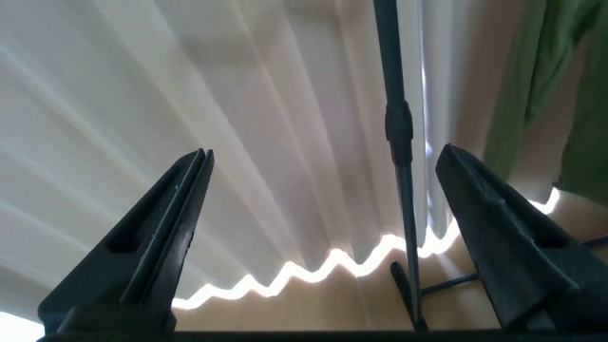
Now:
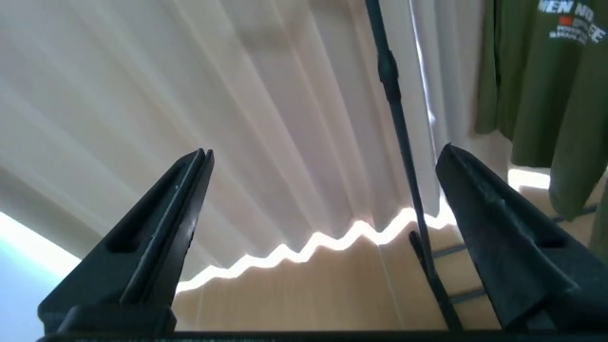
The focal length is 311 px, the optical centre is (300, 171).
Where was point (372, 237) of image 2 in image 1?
[351, 268]
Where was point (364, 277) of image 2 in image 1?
[341, 315]
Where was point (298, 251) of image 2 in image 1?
[268, 284]
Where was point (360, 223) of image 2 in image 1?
[337, 252]
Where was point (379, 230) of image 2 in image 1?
[359, 261]
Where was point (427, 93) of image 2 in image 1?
[428, 123]
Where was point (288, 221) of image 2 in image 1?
[255, 253]
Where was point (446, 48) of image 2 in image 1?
[456, 73]
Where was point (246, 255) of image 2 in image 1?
[207, 284]
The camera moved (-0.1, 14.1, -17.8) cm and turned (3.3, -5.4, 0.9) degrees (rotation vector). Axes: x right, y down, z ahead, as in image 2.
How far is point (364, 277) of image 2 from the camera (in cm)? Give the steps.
In image 1: (341, 315)
Lens distortion: small
With the camera's turn undone = (341, 315) rotated by (-3.3, 5.4, -0.9) degrees = (375, 339)
Shift in y = 339 − 277 = 62 px
Pixels from centre = 339 − 171 = 168 px
Depth = (focal length × move down − pixels from centre × move ahead) ÷ shift = (311 × 14.1 − 168 × (-17.8)) ÷ 62 = (4385.1 − (-2990.4)) ÷ 62 = 7375.5 ÷ 62 = 119.0 cm
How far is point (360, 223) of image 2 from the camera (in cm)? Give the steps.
In image 1: (337, 252)
Lens distortion: small
With the camera's turn undone = (337, 252) rotated by (-3.3, 5.4, -0.9) degrees = (370, 272)
Shift in y = 272 − 223 = 49 px
Pixels from centre = 272 − 171 = 101 px
Depth = (focal length × move down − pixels from centre × move ahead) ÷ shift = (311 × 14.1 − 101 × (-17.8)) ÷ 49 = (4385.1 − (-1797.8)) ÷ 49 = 6182.9 ÷ 49 = 126.2 cm
